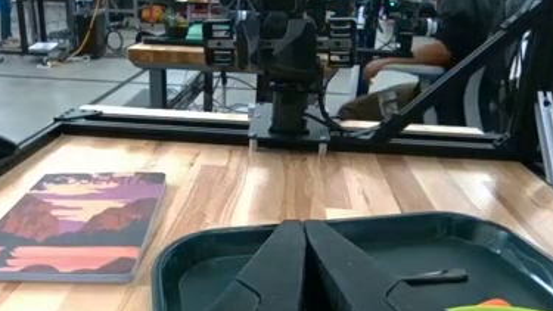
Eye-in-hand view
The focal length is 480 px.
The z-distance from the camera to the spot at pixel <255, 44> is 56.3 cm.
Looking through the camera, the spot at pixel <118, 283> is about 40.0 cm away.
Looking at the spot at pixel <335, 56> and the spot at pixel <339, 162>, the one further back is the spot at pixel <339, 162>.
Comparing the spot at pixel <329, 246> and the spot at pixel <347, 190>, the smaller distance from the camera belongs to the spot at pixel <329, 246>.
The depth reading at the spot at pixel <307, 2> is 60.9 cm.
